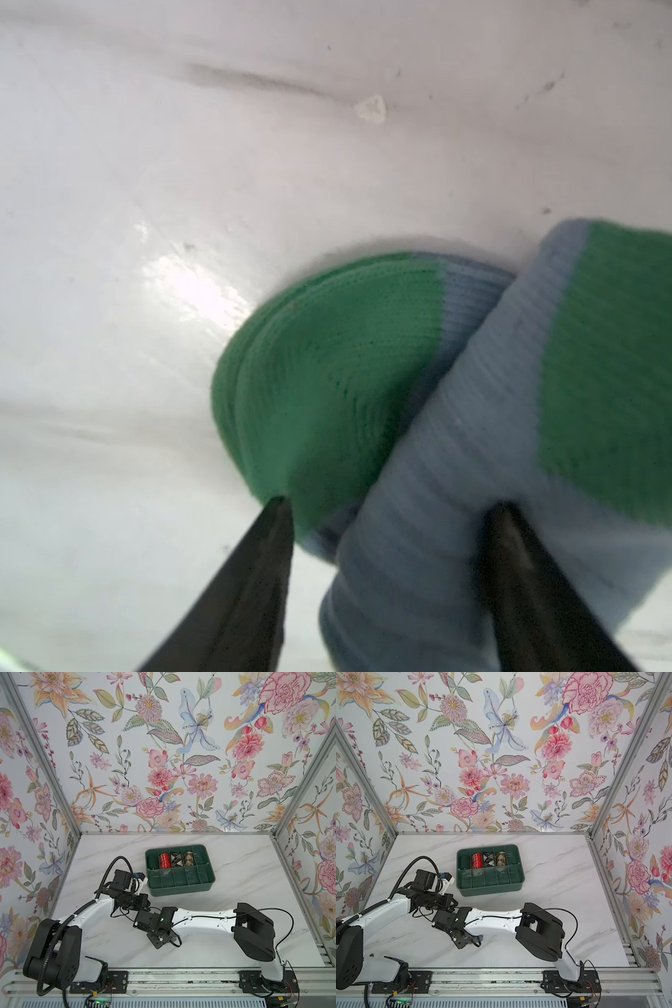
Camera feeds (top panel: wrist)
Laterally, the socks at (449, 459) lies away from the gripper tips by 0.6in right.
